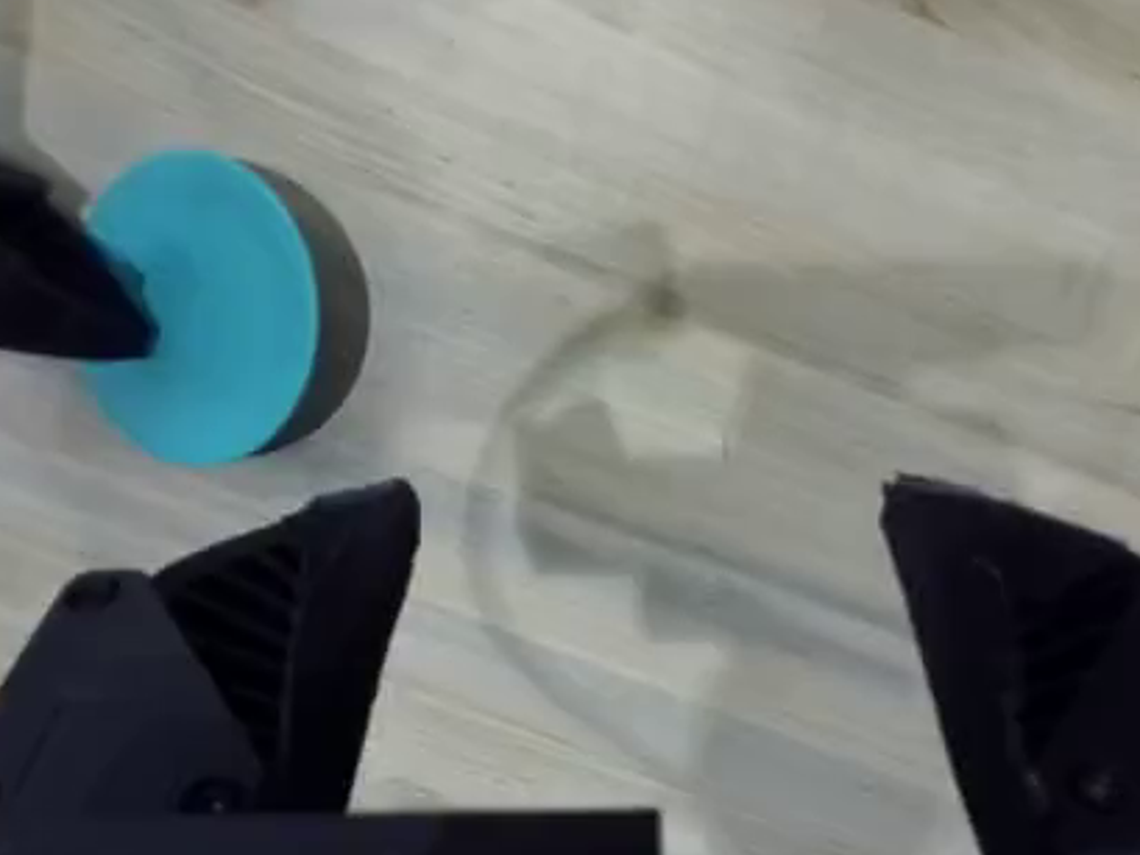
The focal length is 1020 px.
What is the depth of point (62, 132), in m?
0.386
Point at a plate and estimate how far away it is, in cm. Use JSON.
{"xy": [218, 302], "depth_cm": 38.7}
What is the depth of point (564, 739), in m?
0.422
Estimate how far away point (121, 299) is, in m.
0.367
